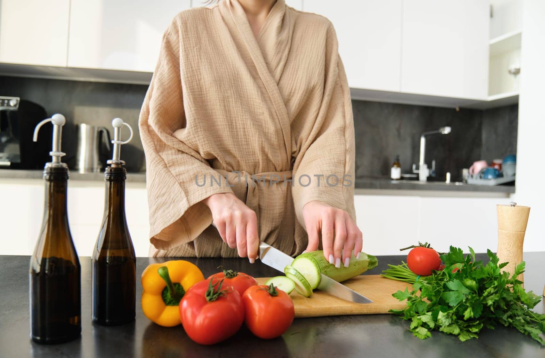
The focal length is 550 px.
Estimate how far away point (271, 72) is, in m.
1.203
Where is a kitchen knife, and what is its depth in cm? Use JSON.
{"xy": [325, 281], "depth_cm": 87.3}
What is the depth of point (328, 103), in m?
1.230
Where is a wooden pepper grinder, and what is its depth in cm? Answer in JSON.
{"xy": [511, 235], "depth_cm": 87.6}
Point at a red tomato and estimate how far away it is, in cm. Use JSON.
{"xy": [211, 311], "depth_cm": 68.2}
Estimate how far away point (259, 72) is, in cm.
117.5
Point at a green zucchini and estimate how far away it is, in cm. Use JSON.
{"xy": [331, 268], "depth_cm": 91.4}
